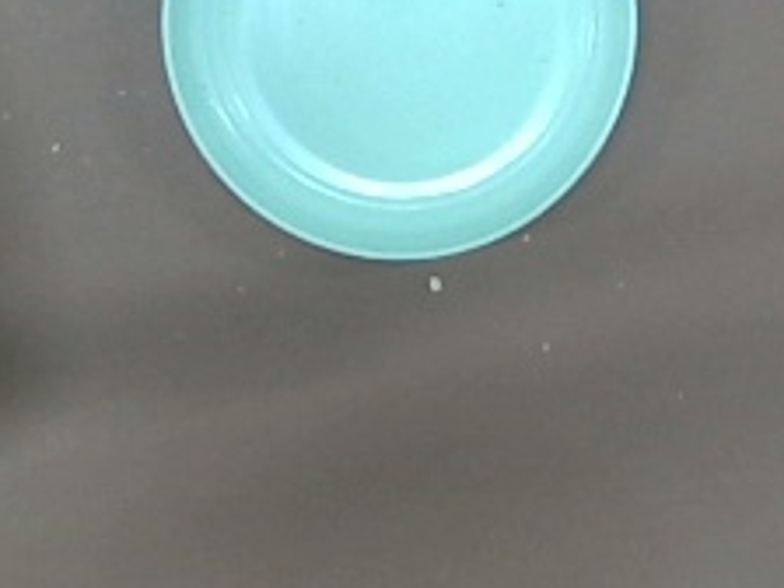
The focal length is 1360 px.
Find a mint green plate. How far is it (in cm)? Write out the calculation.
Position in the image: (404, 15)
Endpoints: (166, 22), (635, 22)
Span in the image = 635 − 166 = 469 px
True span ≈ 19.7 cm
Depth = focal length × true span / span in the image = 1360 × 19.7 / 469 = 57.1 cm
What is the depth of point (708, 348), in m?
0.614
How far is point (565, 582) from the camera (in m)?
0.628
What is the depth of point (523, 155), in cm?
58.7
